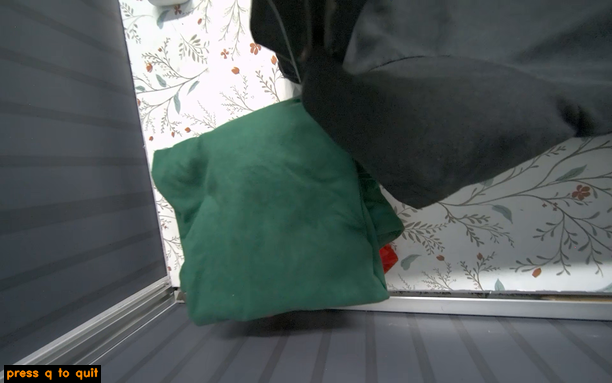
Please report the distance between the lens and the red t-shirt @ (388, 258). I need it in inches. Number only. 10.6
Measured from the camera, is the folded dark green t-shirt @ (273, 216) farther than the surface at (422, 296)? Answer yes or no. No
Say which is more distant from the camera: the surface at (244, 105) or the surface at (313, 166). surface at (244, 105)
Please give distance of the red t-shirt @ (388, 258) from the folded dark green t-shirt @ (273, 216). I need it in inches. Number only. 6.0
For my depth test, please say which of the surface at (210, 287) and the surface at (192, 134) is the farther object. surface at (192, 134)
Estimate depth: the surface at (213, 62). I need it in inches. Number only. 11.8
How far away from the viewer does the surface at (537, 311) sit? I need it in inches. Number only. 10.7
